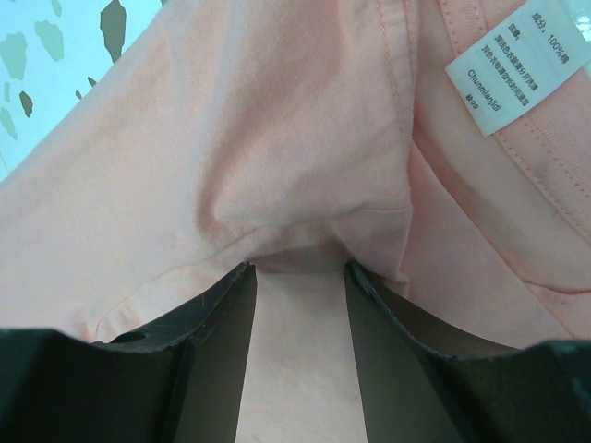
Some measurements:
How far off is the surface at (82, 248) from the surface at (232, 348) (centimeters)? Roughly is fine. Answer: About 15 cm apart.
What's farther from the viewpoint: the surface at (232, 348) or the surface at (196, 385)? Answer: I'd go with the surface at (232, 348).
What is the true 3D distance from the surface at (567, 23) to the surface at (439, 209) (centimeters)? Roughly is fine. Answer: Close to 7 cm.
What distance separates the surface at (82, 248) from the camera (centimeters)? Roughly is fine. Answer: Maybe 21 cm.
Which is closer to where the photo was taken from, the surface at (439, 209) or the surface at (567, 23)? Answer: Looks like the surface at (567, 23).
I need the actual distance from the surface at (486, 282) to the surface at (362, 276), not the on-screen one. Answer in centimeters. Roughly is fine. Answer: It's about 5 cm.
